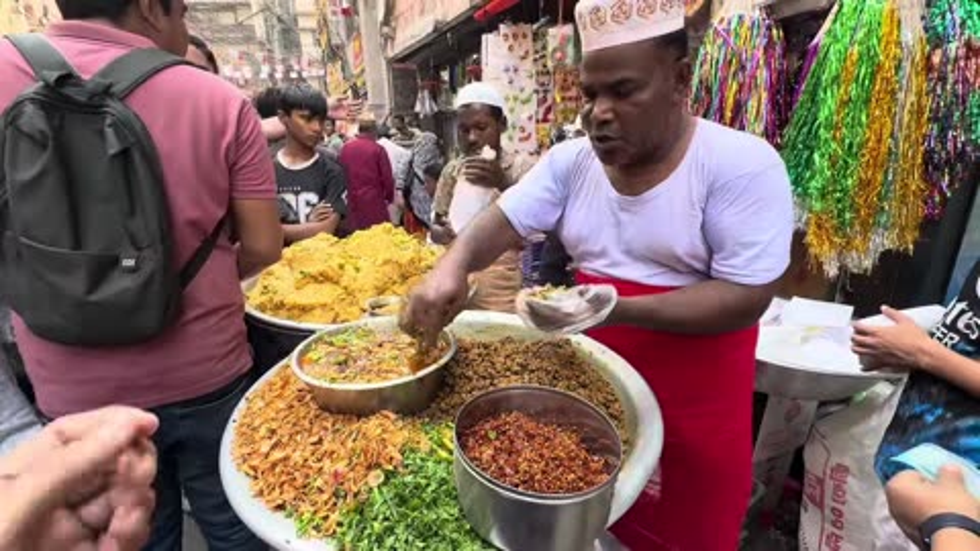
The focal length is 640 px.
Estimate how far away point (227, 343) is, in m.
1.162
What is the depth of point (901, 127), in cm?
130.3
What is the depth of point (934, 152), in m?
1.306
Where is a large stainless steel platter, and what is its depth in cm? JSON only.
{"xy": [292, 323], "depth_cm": 142.1}
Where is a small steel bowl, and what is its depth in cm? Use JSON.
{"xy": [380, 390], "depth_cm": 92.3}
